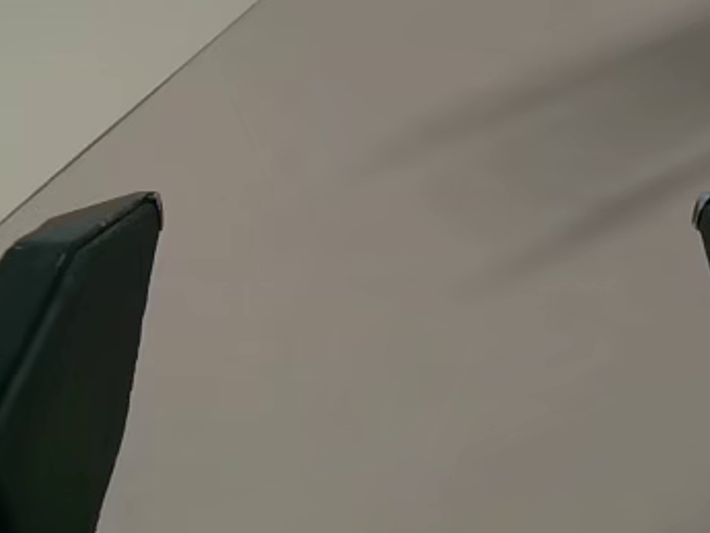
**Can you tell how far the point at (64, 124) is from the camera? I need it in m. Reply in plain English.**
The camera is separated from the point at (64, 124) by 0.410 m.

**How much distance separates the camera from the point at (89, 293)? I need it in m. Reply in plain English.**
Looking through the camera, the point at (89, 293) is about 0.077 m away.

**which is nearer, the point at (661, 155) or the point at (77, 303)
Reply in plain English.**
In this photo, of the point at (661, 155) and the point at (77, 303), the one closer to the camera is the point at (77, 303).

